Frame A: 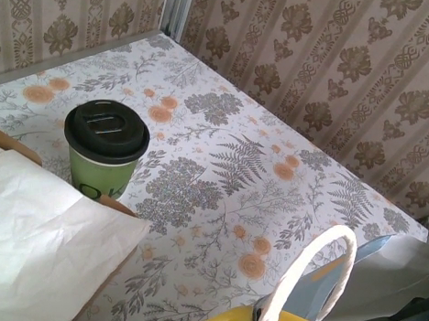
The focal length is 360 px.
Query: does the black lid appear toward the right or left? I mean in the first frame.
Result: left
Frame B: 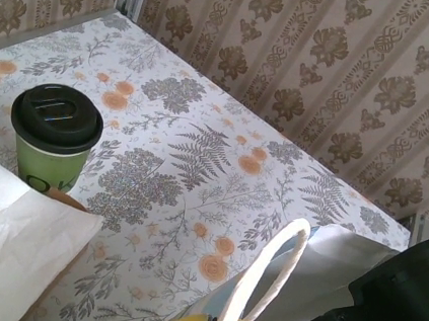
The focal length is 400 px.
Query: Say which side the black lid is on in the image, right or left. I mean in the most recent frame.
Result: left
